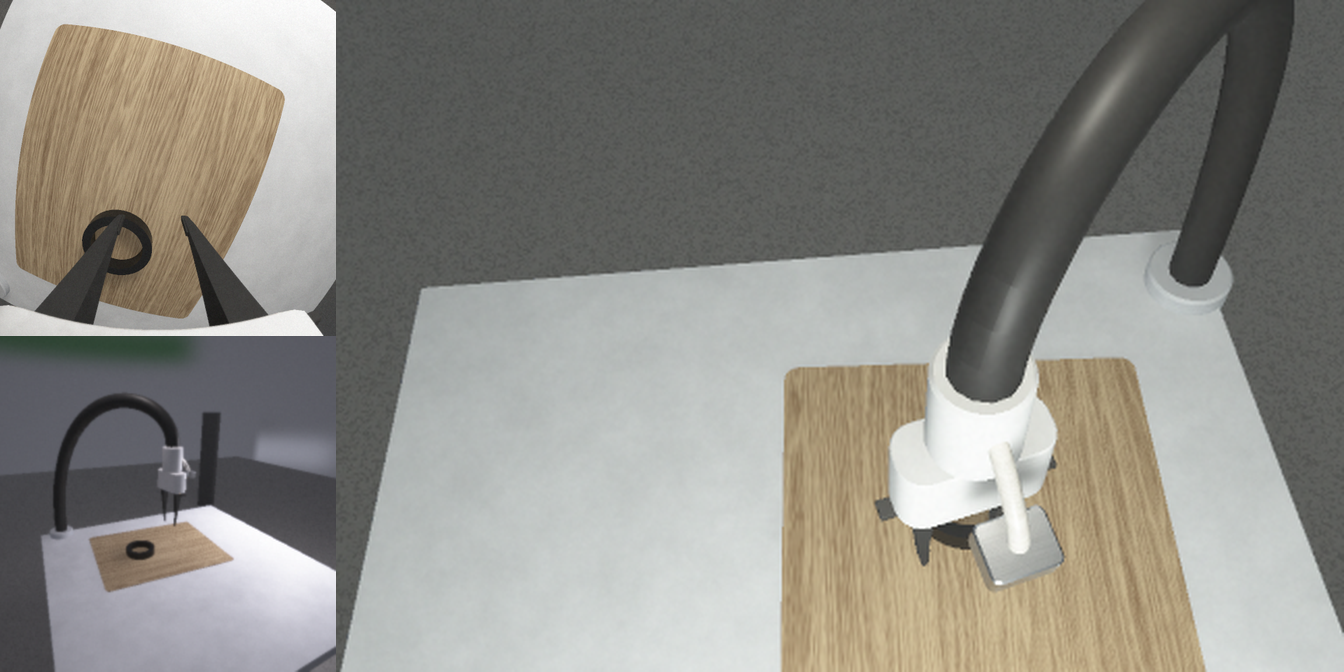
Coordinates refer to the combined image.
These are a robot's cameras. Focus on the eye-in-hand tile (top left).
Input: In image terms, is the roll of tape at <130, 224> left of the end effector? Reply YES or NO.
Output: YES
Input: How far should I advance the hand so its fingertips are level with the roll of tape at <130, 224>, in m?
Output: 0.085
